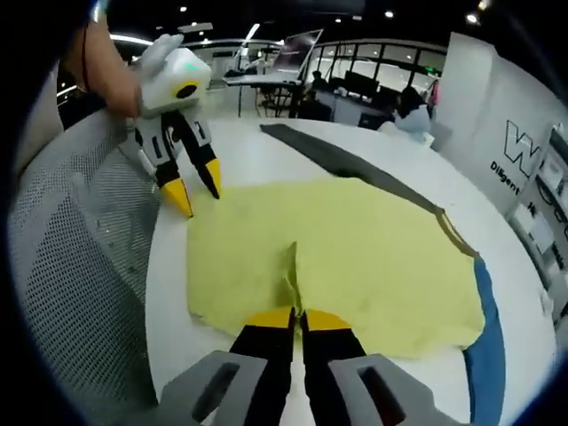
pixel (410, 250)/pixel (218, 252) closer to camera: pixel (218, 252)
far object pixel (201, 243) vs pixel (332, 139): pixel (332, 139)
pixel (269, 287) depth: 15.9cm
pixel (434, 318) camera depth: 14.6cm
